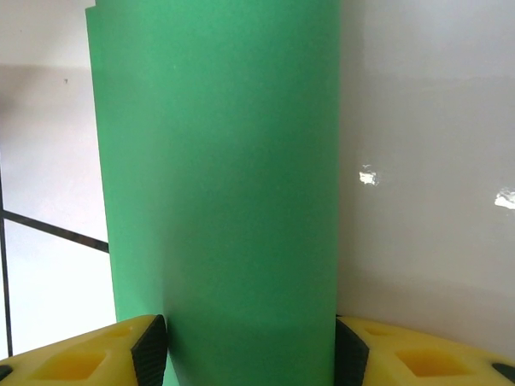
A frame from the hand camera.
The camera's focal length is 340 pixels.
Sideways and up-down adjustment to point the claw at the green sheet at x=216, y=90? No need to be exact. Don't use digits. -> Left: one centimetre / up: six centimetres
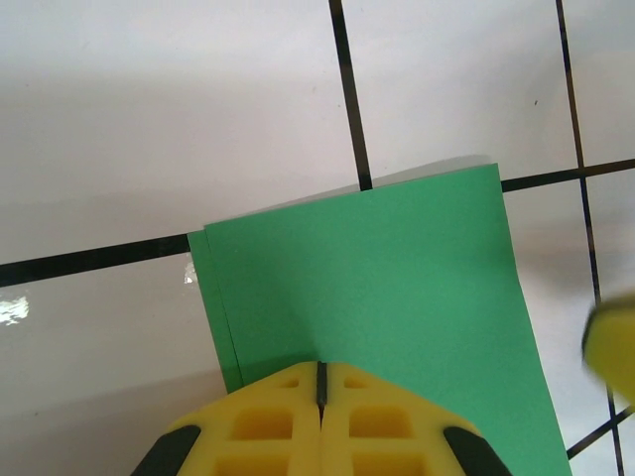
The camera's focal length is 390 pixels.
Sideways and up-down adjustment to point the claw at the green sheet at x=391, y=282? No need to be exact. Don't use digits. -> Right: two centimetres / up: one centimetre
